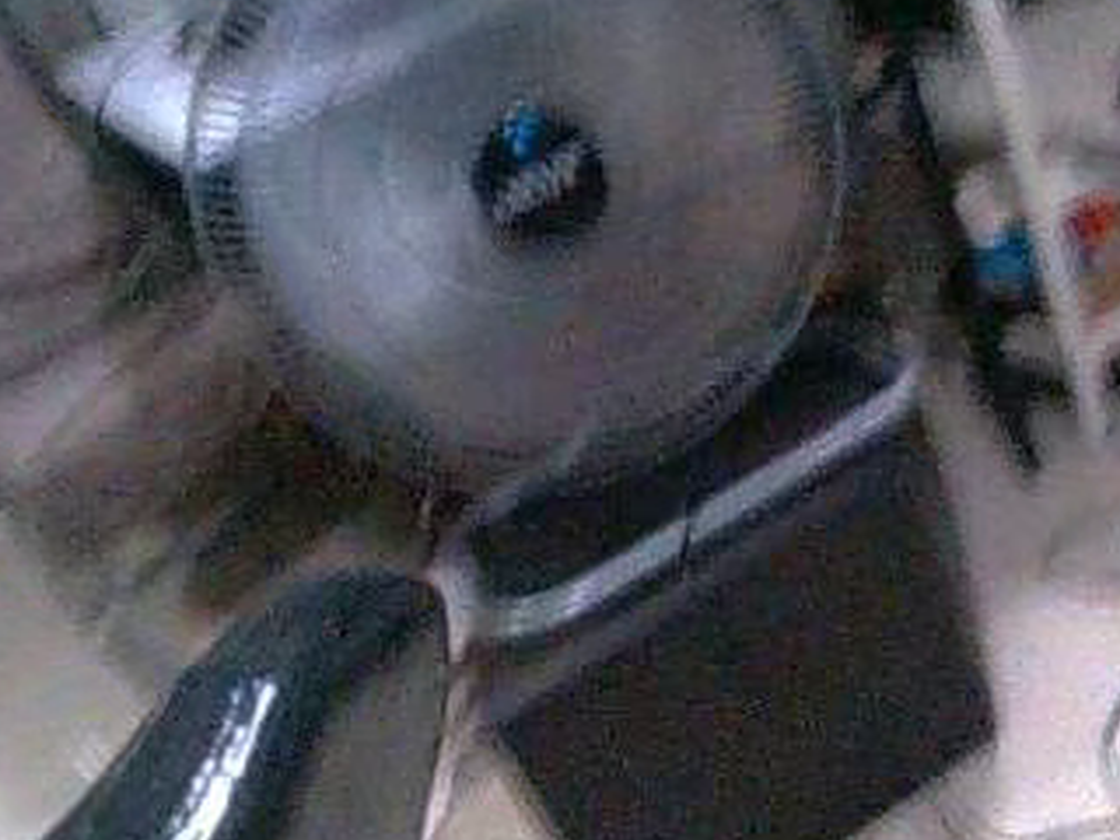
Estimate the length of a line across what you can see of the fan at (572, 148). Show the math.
True size ≈ 43.6 cm
Edges: (190, 148), (841, 148)
Size in pixels = 841 - 190 = 651 px
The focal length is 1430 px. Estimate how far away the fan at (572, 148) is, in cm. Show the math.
Depth = focal length · true size / size in pixels = 1430 · 43.6 / 651 = 95.8 cm
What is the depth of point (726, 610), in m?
1.005
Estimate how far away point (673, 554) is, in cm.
99.7
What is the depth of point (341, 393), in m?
0.982
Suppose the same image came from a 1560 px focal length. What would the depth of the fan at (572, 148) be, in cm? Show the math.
Depth = focal length · true size / size in pixels = 1560 · 43.6 / 651 = 104.5 cm
